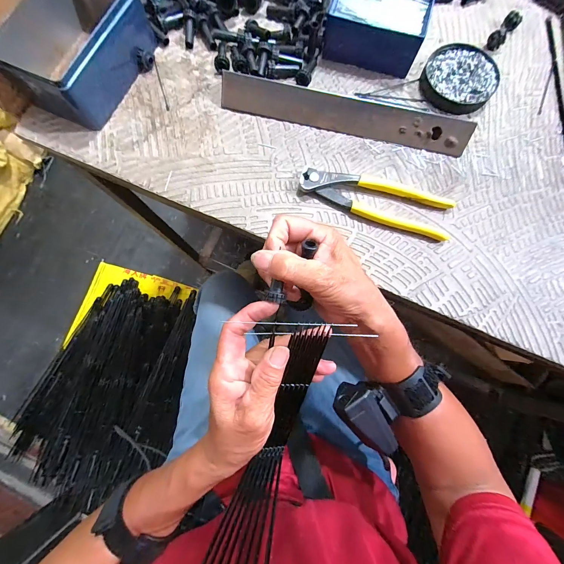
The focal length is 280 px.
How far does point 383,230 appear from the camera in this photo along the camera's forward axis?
11.91 inches

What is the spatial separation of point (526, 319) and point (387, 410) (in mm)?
176

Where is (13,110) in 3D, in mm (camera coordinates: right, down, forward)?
(-322, -206, 333)

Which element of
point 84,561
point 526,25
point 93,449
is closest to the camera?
point 84,561

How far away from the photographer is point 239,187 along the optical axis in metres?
0.312

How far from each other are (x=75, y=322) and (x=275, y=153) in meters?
1.109

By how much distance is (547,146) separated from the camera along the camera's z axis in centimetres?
32.5

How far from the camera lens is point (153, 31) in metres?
0.350

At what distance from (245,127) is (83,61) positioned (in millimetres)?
171

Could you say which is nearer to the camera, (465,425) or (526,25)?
(465,425)

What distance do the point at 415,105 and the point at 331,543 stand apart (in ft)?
1.464

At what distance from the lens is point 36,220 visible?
1144 mm

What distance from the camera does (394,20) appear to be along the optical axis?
1.094 feet

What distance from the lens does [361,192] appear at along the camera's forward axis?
12.27 inches

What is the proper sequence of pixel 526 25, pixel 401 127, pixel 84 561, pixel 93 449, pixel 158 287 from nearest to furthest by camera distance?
pixel 84 561 < pixel 401 127 < pixel 526 25 < pixel 93 449 < pixel 158 287

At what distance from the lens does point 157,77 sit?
1.131ft

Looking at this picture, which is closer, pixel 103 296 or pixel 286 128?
pixel 286 128

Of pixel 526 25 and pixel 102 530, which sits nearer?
pixel 102 530

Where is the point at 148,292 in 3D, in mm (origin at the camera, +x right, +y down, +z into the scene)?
(-509, 41, 1062)

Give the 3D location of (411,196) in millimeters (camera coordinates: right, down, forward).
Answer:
(140, -93, 301)

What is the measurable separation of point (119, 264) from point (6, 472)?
2.535 feet

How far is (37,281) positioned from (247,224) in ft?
4.003

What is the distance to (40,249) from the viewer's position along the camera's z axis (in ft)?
3.682
